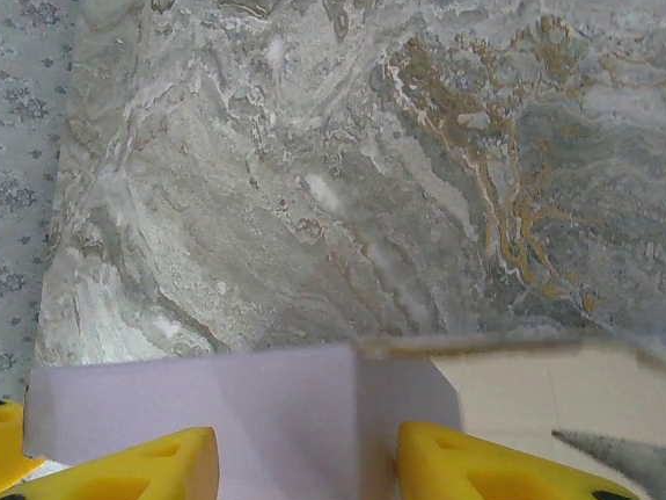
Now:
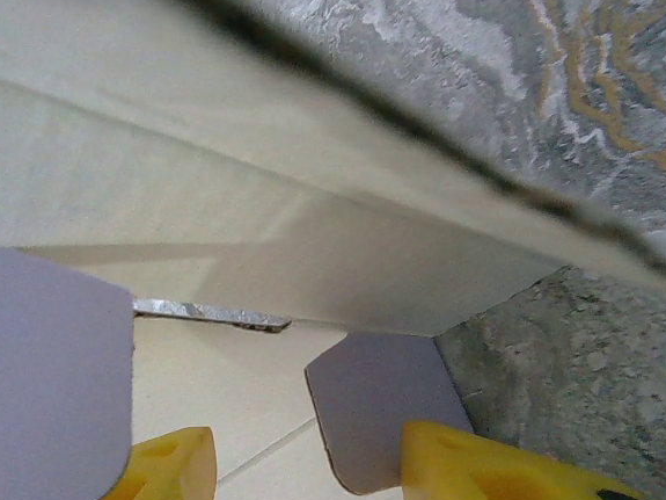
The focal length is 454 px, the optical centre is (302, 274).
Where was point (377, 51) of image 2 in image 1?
[374, 178]
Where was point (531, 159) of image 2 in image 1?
[482, 276]
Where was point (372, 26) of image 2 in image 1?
[369, 158]
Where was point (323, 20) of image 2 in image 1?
[325, 138]
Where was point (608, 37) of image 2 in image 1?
[520, 220]
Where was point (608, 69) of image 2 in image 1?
[521, 237]
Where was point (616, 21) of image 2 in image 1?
[523, 212]
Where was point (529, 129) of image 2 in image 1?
[481, 259]
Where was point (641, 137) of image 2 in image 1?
[537, 277]
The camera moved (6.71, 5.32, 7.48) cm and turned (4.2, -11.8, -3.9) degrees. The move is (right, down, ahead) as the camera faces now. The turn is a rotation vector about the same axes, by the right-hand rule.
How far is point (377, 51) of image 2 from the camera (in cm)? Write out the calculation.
Same point in image 1: (374, 178)
Lens distortion: small
Without the rotation = (374, 178) rotated by (-4.2, 11.8, 3.9) degrees = (479, 216)
Disparity in y = 216 − 51 = 165 px
Pixels from centre = 216 − 274 = -58 px
Depth = (focal length × move down − pixels from centre × move ahead) / disparity = (454 × 5.32 − (-58) × 7.48) / 165 = (2415.28 − (-433.84)) / 165 = 2849.12 / 165 = 17.3 cm
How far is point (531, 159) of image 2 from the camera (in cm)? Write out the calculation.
Same point in image 1: (482, 276)
Lens distortion: small
Without the rotation = (482, 276) rotated by (-4.2, 11.8, 3.9) degrees = (601, 329)
Disparity in y = 329 − 159 = 170 px
Pixels from centre = 329 − 274 = 55 px
Depth = (focal length × move down − pixels from centre × move ahead) / disparity = (454 × 5.32 − 55 × 7.48) / 170 = (2415.28 − 411.4) / 170 = 2003.88 / 170 = 11.8 cm
